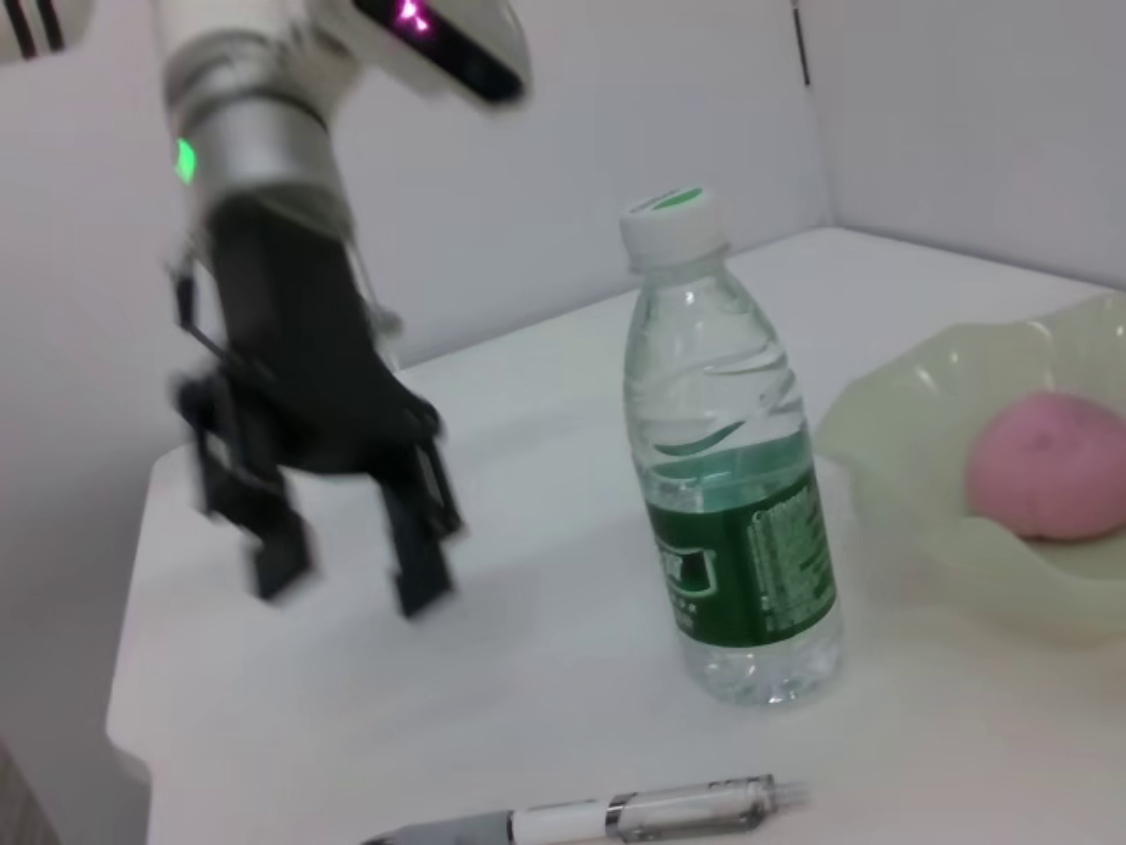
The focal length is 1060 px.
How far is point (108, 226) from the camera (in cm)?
79.5
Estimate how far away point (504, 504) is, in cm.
59.6
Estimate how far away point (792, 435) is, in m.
0.345
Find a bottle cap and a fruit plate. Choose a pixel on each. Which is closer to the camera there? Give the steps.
Bottle cap: at (671, 229), depth: about 31.9 cm
Fruit plate: at (905, 423), depth: about 46.9 cm
Compare the depths: 31.9 < 46.9
Answer: bottle cap
